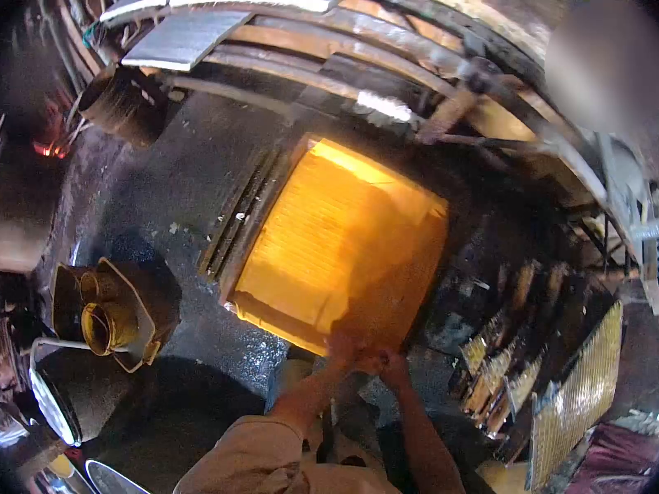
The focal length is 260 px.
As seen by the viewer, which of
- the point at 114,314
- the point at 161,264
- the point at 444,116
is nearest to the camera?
the point at 444,116

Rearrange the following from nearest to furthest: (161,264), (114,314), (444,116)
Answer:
(444,116) < (114,314) < (161,264)

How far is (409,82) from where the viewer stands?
103.6 cm

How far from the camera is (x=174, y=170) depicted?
124.3 centimetres

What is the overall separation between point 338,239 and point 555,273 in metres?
0.670

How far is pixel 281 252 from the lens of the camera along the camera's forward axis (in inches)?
28.36

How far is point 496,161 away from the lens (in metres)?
1.070

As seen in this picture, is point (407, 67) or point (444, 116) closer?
point (444, 116)

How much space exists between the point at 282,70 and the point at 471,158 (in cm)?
101.9

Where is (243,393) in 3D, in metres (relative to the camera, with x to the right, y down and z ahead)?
(-0.490, 0.824, 1.203)

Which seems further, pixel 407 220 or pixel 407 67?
pixel 407 67

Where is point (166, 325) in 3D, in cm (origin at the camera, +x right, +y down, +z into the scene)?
(-92.0, 43.7, 116.8)

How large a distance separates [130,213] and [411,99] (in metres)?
1.729

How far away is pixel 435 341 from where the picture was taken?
119.4 centimetres

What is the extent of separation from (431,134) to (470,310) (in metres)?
1.002

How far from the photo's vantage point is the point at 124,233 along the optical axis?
120.3cm

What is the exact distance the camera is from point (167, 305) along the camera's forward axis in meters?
1.184

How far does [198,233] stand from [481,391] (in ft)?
4.715

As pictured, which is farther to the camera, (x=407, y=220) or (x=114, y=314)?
(x=114, y=314)

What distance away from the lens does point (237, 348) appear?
118.6 centimetres

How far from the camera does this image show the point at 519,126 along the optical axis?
97.5cm

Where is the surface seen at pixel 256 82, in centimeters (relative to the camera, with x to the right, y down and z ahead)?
(-44.7, -99.3, 124.9)

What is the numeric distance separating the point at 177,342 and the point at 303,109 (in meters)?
1.353
